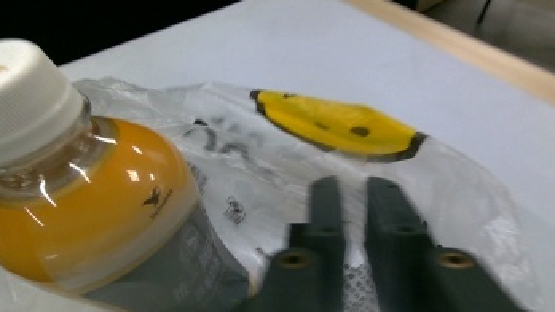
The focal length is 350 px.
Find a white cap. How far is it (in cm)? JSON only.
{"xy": [32, 97], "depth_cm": 7.8}
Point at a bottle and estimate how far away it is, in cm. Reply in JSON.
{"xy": [98, 228], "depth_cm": 9.2}
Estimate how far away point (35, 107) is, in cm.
7.9
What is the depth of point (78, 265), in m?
0.093
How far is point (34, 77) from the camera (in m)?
0.078
